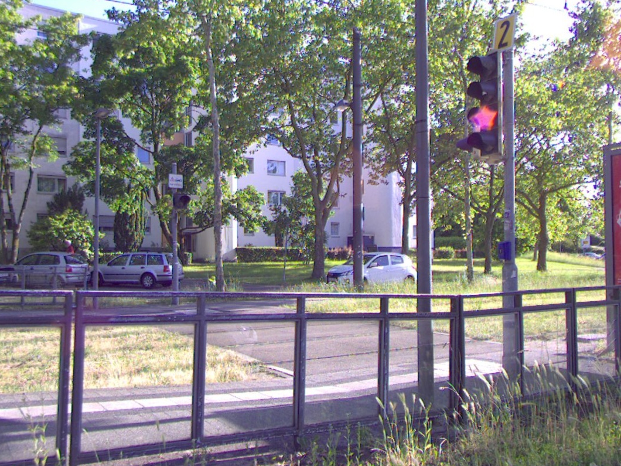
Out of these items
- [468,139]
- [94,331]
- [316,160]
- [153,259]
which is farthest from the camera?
[316,160]

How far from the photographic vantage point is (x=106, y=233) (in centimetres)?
4368

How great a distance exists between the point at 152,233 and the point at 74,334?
3899cm

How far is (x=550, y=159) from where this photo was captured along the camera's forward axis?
138 feet

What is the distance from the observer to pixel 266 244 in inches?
1877

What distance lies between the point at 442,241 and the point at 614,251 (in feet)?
184

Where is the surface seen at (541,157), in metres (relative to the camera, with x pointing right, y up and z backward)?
(16.63, 5.23, -44.23)

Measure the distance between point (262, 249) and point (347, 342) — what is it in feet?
129

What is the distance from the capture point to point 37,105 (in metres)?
29.4

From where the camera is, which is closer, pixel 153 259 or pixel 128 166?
pixel 153 259

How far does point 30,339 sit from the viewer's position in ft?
26.5

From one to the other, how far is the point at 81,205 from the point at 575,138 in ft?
114

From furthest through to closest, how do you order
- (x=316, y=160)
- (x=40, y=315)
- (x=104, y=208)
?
(x=104, y=208), (x=316, y=160), (x=40, y=315)

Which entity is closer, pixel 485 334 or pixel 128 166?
pixel 485 334

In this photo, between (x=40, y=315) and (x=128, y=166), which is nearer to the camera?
(x=40, y=315)

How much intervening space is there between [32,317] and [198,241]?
3593cm

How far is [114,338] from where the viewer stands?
26.3ft

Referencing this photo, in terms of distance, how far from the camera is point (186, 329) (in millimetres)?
9488

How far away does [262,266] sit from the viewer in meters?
34.3

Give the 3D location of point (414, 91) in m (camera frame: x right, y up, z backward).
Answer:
(0.76, 1.02, -4.44)

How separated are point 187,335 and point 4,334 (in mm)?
2851

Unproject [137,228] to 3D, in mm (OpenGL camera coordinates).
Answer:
(-12735, 328, -41205)

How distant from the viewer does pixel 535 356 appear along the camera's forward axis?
7.40 m
